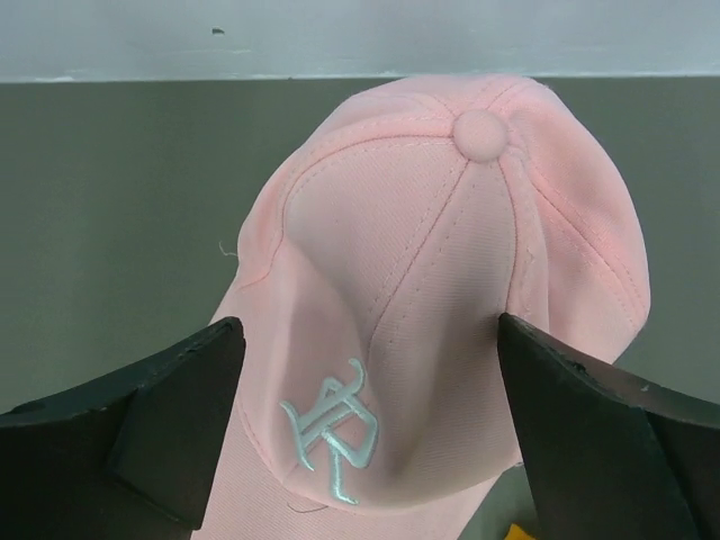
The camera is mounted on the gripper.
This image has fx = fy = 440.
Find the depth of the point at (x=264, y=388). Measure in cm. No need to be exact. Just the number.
16
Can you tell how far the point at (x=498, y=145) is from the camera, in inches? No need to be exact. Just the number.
5
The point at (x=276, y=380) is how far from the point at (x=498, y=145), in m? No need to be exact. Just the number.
0.11
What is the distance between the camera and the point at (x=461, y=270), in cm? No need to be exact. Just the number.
14
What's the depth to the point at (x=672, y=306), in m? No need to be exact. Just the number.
0.22
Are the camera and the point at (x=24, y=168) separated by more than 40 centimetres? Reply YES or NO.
NO
